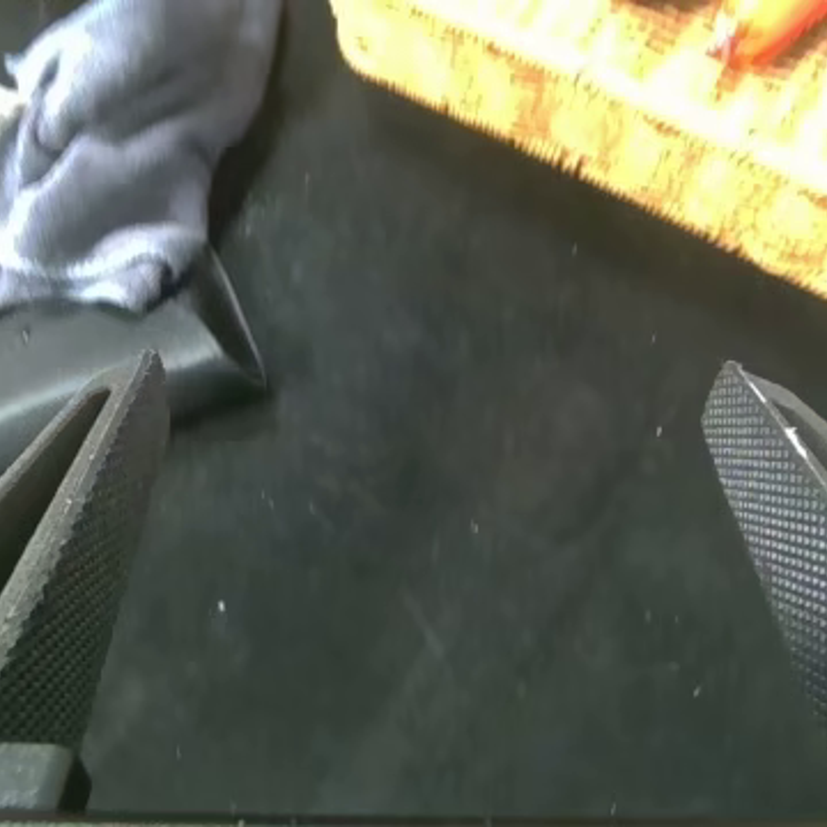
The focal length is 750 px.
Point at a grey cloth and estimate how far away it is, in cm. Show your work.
Location: (143, 72)
Edges: (15, 122), (209, 185)
Apparent span = √((209 - 15)² + (185 - 122)²) = 204 px
Real span ≈ 7.9 cm
Distance from the camera = focal length · real span / apparent span = 750 · 7.9 / 204 = 29.0 cm
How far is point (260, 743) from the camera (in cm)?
28.6
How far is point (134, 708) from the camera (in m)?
0.30
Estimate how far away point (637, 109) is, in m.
0.23
